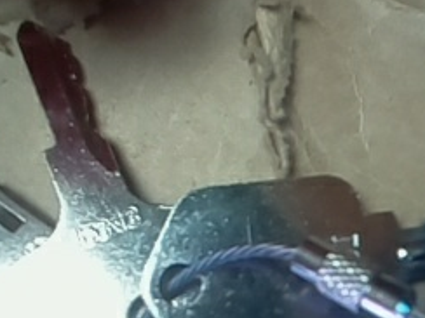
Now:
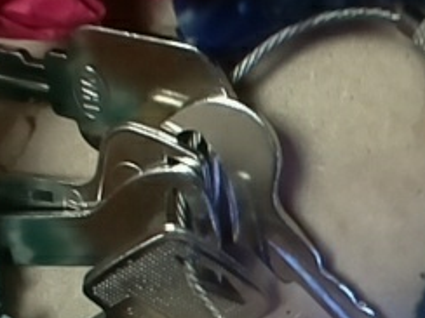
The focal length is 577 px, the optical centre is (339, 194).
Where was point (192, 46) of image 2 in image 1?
moved
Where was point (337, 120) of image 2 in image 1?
[162, 144]
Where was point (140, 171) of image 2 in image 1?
moved
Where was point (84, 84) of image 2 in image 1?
moved
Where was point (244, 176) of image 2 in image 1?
moved
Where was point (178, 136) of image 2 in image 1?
moved
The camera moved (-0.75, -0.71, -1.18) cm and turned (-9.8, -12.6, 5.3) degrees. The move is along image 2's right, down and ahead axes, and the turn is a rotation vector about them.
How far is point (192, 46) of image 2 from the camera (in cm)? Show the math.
Match in image 1: it moved, so can't triangulate
Depth by eye ≈ 8.8 cm
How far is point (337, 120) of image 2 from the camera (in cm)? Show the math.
Match in image 1: (162, 144)
Lens distortion: small
With the camera's turn undone = (162, 144) rotated by (9.8, 12.6, -5.3) degrees = (283, 57)
Disparity in y = 57 - 120 = -63 px
Pixels from centre = 57 - 194 = -137 px
Depth = (focal length · move down - pixels from centre · move ahead) / disparity = (577 · (-0.71) - (-137) · (-1.18)) / (-63) = (-409.67 - 161.66) / (-63) = -571.33 / (-63) = 9.1 cm
